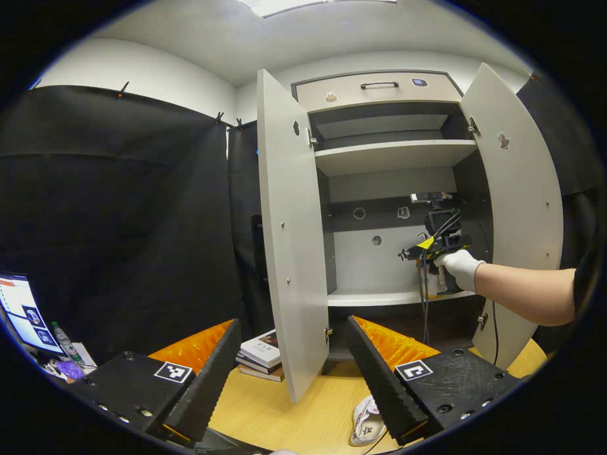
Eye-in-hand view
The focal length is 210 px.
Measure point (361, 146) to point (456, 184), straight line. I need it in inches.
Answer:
About 16.8in
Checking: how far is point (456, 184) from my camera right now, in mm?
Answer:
About 612mm
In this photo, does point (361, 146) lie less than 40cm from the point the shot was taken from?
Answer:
No
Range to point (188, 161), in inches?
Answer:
About 34.4in
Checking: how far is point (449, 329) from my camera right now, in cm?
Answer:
About 50.2cm
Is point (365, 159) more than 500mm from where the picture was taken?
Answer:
Yes
